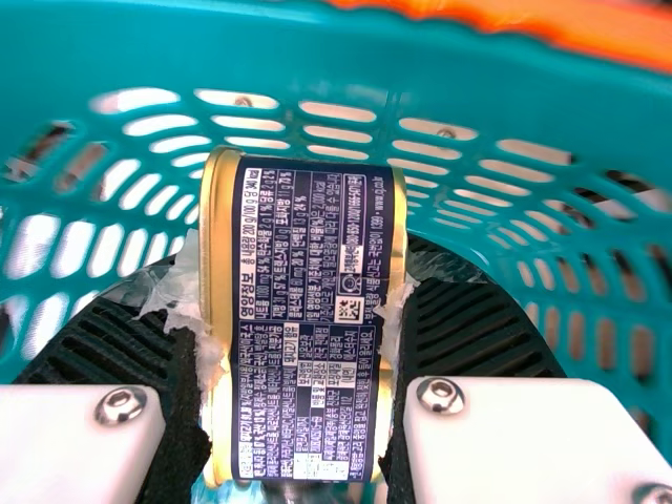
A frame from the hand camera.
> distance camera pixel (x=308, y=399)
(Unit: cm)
10.6 centimeters
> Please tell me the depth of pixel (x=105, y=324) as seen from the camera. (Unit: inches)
3.6 inches
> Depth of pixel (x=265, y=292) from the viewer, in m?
0.101 meters
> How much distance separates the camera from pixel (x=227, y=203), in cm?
9.7 centimeters
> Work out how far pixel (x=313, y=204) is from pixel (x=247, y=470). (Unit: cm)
7.3 centimeters
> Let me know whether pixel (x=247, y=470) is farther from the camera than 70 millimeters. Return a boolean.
True
